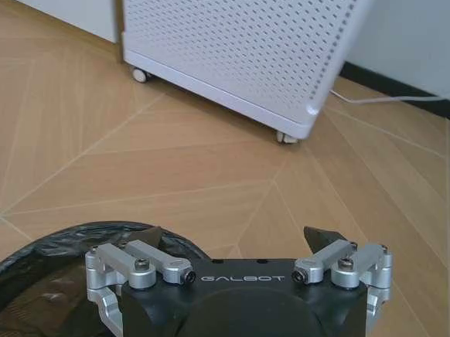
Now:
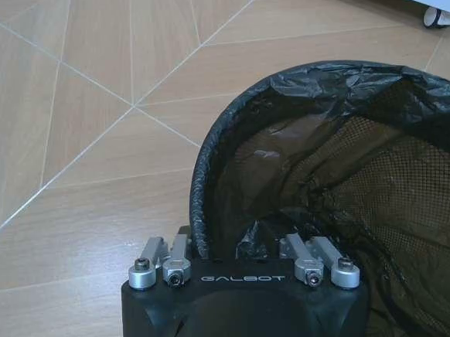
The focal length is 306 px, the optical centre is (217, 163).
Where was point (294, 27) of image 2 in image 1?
[171, 139]
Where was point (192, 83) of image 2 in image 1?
[65, 192]
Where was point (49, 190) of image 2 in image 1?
out of view
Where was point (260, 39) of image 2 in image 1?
[139, 149]
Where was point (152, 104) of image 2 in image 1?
[19, 214]
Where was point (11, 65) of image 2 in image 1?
out of view
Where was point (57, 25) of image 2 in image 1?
out of view
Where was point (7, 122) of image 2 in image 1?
out of view
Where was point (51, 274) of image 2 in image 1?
out of view
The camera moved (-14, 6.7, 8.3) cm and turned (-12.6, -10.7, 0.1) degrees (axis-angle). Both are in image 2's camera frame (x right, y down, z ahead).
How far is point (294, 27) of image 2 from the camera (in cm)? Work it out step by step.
In image 1: (171, 139)
Lens distortion: small
Without the rotation = (171, 139) rotated by (12.6, 10.7, -0.1) degrees = (228, 69)
Disparity in x = 228 - 294 = -66 px
Pixels from centre = 228 - 217 = 11 px
Depth = (focal length · move right - pixels from centre · move ahead) / disparity = (306 · (-14) - 11 · 8.3) / (-66) = (-4284 - 91.3) / (-66) = -4375.3 / (-66) = 66.3 cm
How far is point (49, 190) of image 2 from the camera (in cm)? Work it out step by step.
In image 1: out of view, so can't triangulate
Estimated depth ≈ 46.1 cm
